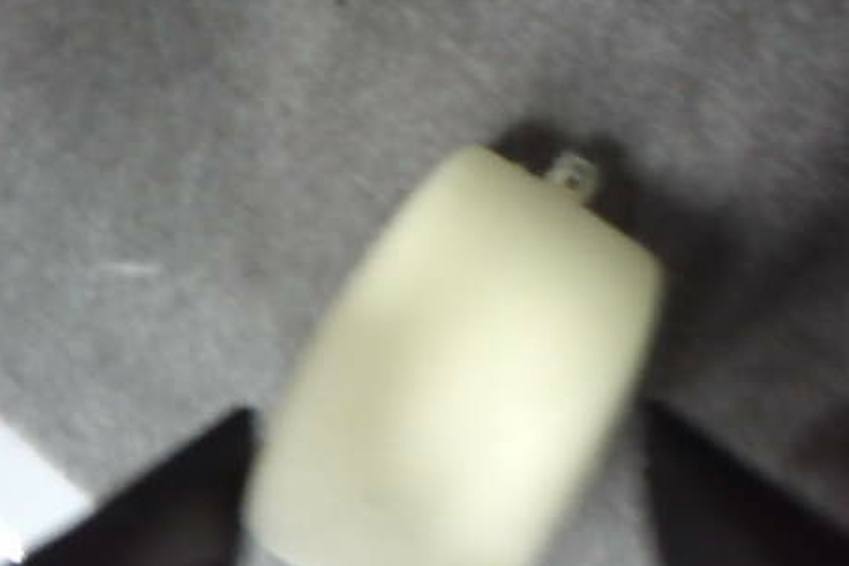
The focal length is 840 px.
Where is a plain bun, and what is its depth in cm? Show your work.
Pixel: (460, 394)
Endpoints: (332, 306), (597, 470)
Size in the image = √((597 − 332)² + (470 − 306)²) = 312 px
Physical size ≈ 3.5 cm
Depth = focal length × physical size / size in the image = 840 × 3.5 / 312 = 9.4 cm
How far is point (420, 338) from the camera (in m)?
0.093
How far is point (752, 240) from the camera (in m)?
0.116
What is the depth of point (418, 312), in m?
0.094
